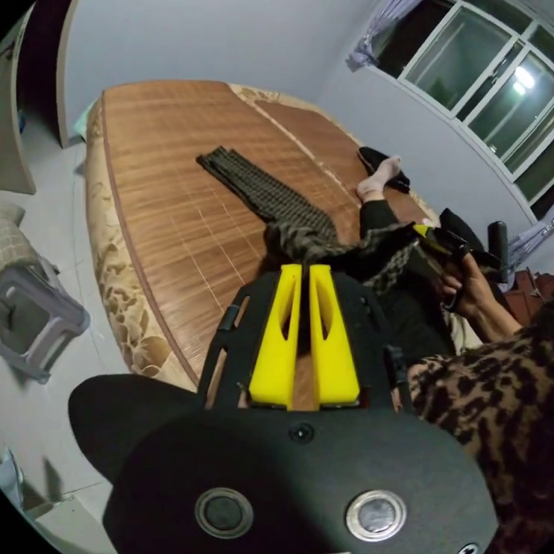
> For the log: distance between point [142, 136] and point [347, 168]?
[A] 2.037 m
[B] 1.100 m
[B]
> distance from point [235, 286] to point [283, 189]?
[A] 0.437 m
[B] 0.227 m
[A]
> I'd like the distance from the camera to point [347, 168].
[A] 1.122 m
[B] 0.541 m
[A]
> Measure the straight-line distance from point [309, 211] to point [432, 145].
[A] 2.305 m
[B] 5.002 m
[A]
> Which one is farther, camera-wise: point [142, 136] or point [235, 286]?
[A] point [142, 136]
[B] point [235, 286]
[A]
